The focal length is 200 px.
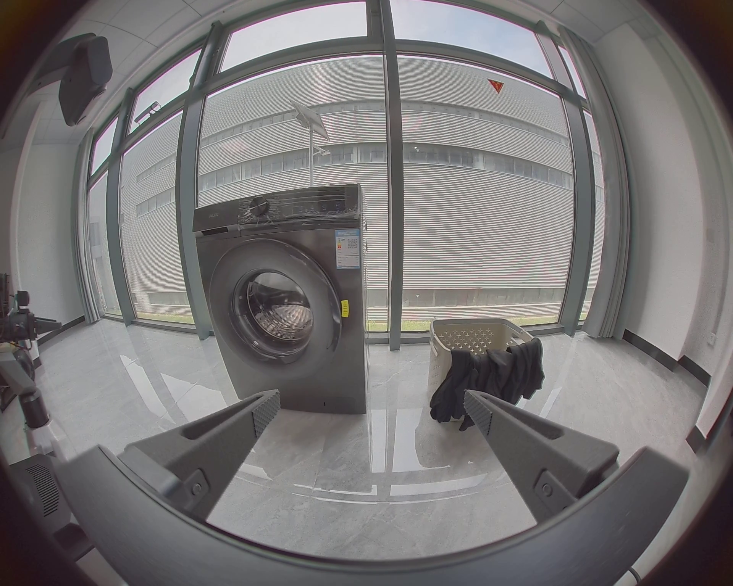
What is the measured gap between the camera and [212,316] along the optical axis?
61.0 cm

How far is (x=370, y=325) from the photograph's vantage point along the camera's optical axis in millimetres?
1320

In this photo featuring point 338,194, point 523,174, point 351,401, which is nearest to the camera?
point 338,194

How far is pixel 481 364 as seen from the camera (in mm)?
548

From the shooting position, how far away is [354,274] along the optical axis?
1.834ft

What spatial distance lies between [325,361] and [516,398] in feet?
2.240

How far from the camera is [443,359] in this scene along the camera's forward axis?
60.3 cm

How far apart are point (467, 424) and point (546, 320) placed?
1356 millimetres

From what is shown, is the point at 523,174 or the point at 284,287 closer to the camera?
the point at 284,287

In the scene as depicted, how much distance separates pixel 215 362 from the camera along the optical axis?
1017 millimetres

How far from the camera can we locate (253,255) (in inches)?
20.79

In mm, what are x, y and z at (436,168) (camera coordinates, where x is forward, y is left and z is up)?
(1028, -415, 748)

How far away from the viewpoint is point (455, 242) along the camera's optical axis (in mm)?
1157

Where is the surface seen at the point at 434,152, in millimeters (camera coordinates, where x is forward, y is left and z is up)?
(999, -405, 841)

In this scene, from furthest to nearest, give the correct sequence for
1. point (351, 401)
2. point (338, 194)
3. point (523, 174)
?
point (523, 174) → point (351, 401) → point (338, 194)

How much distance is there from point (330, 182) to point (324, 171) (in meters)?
0.077

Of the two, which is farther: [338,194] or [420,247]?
[420,247]

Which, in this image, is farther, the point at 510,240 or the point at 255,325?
the point at 510,240

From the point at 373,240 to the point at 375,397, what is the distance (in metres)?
0.845

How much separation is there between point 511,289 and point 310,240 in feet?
4.553

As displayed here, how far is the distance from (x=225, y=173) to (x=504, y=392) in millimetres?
1949

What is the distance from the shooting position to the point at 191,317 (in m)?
1.395

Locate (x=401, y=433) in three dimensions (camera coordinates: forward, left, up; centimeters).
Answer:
(63.8, -12.7, -52.5)
